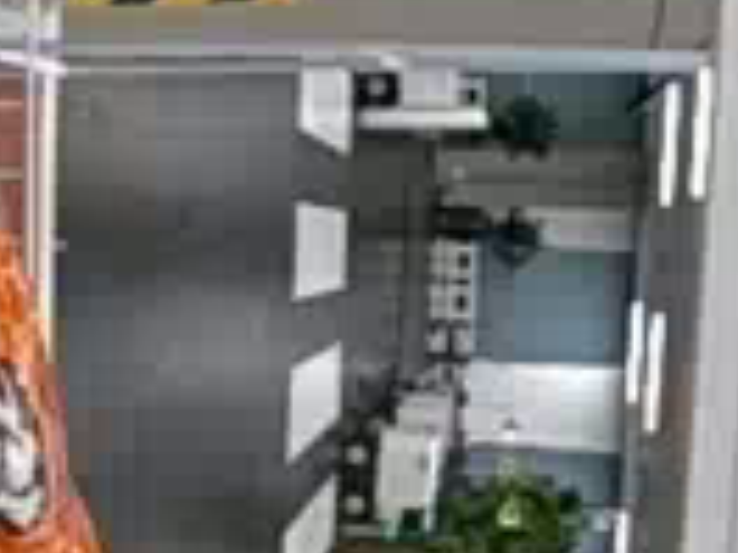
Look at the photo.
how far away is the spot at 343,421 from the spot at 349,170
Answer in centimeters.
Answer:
177.1 centimeters.
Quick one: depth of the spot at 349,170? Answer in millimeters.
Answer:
8672 millimeters.
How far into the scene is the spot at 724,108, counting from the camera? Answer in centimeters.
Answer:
43.2 centimeters.
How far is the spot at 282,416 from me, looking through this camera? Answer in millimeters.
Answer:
6816 millimeters.
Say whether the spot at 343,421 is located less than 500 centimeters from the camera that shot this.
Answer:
No.
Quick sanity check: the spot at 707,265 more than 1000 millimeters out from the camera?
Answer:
No.
